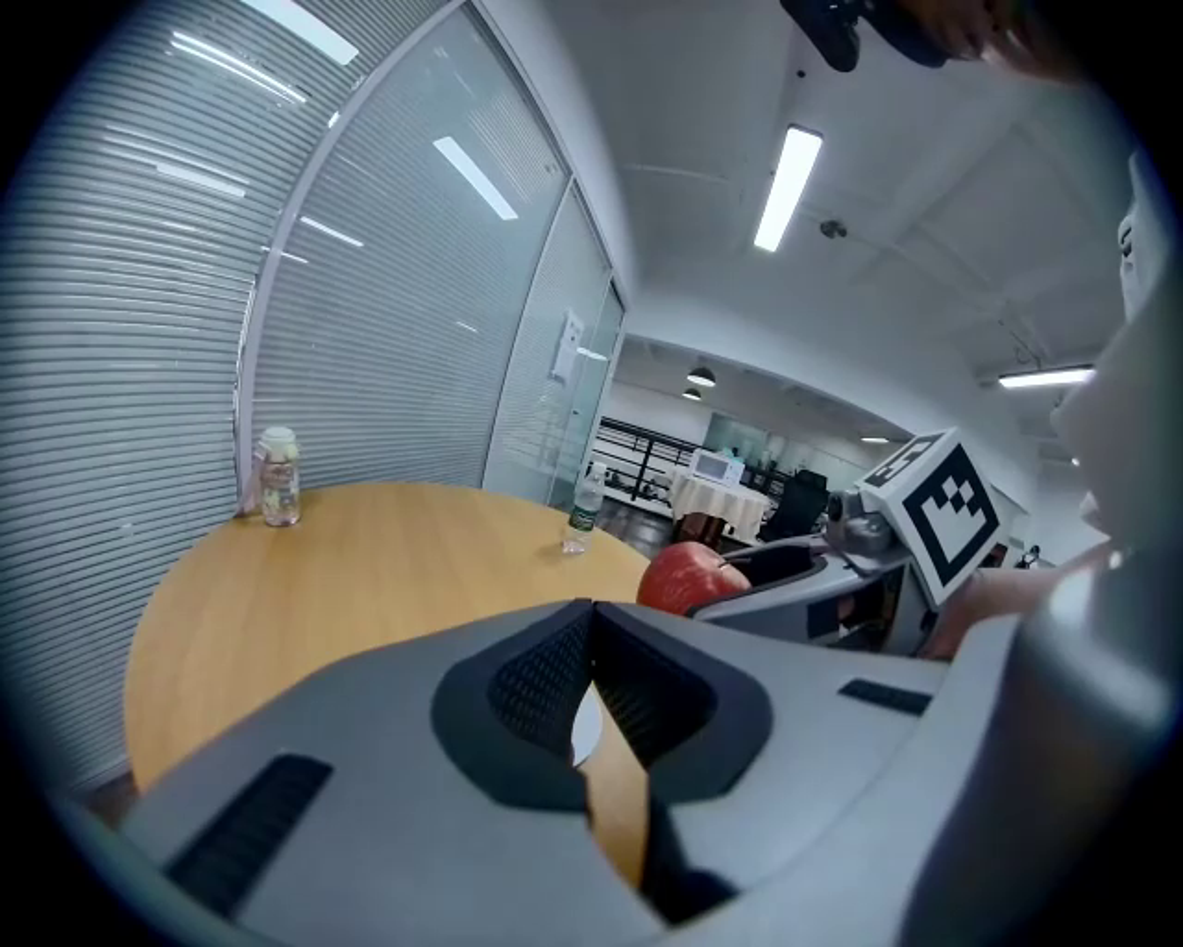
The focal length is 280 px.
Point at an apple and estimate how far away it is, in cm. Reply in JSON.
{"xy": [694, 579], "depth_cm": 15.4}
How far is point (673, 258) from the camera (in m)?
2.83
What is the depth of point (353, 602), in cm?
31.1
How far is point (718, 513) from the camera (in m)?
2.21
